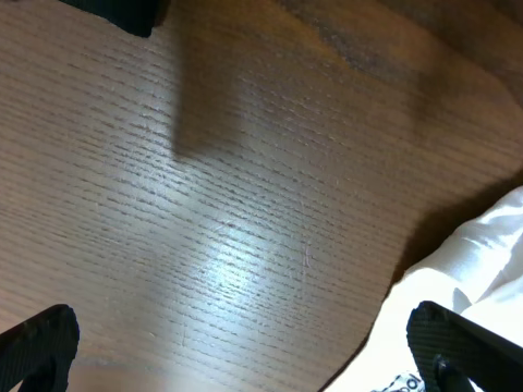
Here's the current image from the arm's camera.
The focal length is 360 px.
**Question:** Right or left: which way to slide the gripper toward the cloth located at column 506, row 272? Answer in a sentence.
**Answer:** From the hand's current position, the cloth located at column 506, row 272 is to the right.

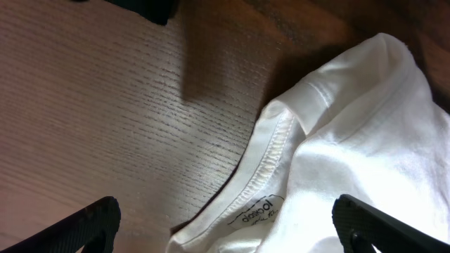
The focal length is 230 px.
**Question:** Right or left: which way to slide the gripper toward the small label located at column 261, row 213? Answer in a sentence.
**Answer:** From the hand's current position, the small label located at column 261, row 213 is to the right.

